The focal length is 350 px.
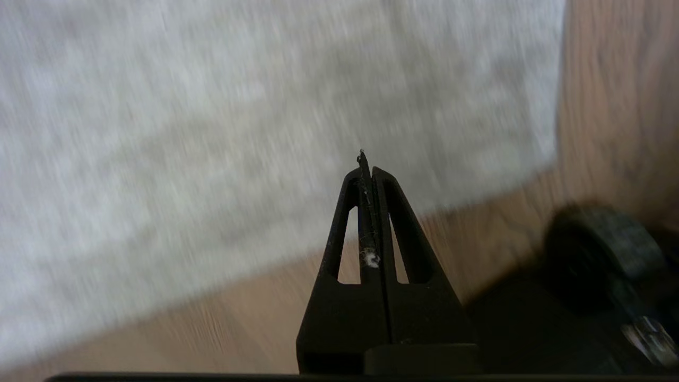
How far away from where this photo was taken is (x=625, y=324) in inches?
13.46

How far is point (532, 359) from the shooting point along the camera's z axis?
382 millimetres

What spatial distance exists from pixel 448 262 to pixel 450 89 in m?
0.267

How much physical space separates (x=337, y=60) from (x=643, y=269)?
16.16 inches

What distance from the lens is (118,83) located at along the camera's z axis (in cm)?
30.9

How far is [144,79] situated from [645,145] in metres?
0.621

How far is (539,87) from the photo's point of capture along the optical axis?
37.6cm

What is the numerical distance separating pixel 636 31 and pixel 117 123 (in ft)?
1.833

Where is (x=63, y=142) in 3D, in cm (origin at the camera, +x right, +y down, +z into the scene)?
(-26.5, -5.0, 32.7)

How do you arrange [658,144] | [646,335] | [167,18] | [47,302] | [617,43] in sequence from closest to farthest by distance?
[167,18] < [646,335] < [617,43] < [47,302] < [658,144]

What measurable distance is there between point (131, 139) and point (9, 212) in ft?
0.517

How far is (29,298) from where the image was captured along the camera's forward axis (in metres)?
0.416

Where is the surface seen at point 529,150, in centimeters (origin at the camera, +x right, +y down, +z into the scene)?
(22.4, -5.2, 41.0)

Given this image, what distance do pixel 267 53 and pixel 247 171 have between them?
123 mm

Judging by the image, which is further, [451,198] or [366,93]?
[451,198]

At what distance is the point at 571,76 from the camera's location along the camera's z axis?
1.311ft

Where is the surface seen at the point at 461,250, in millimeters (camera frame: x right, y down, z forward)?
(179, 82, 512)

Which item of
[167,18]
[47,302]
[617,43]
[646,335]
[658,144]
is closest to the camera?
[167,18]

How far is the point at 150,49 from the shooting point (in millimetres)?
301

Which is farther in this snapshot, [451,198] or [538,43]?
[451,198]

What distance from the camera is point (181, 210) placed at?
0.384 metres

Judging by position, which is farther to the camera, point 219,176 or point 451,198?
point 451,198

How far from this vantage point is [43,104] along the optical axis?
1.009 feet
